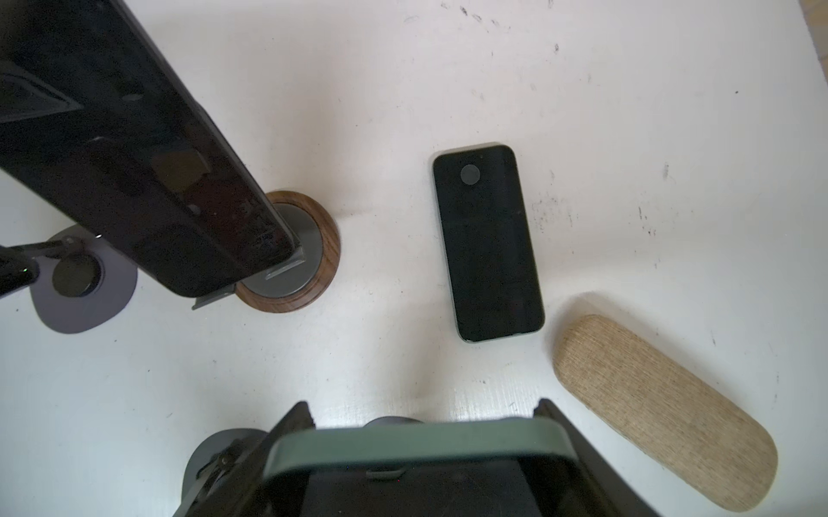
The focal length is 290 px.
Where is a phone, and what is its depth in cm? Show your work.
Pixel: (493, 272)
Opposite edges: (472, 149), (503, 336)
Span in the image = √((503 − 472)² + (336 − 149)²) = 190 px
Actual span ≈ 14.4 cm
Depth = focal length × actual span / span in the image = 290 × 14.4 / 190 = 22.0 cm
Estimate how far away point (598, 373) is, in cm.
19.6
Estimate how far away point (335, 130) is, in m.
0.253
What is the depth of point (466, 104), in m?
0.258
